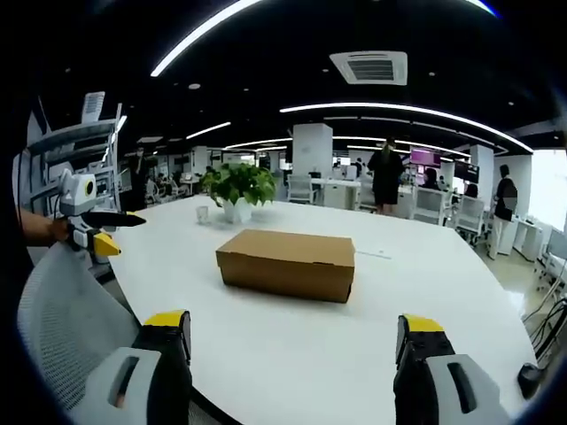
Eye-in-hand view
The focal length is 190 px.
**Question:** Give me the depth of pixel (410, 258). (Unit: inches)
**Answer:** Somewhere near 21.1 in.

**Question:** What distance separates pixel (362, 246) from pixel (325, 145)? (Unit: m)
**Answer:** 5.473 m or so.

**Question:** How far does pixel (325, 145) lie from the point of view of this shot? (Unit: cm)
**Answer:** It's about 538.4 cm away.

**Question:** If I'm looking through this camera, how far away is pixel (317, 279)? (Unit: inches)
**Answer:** 14.0 in.

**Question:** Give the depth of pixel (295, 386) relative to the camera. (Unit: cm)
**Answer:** Estimated at 18.6 cm.

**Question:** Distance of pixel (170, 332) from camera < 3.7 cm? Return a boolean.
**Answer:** false

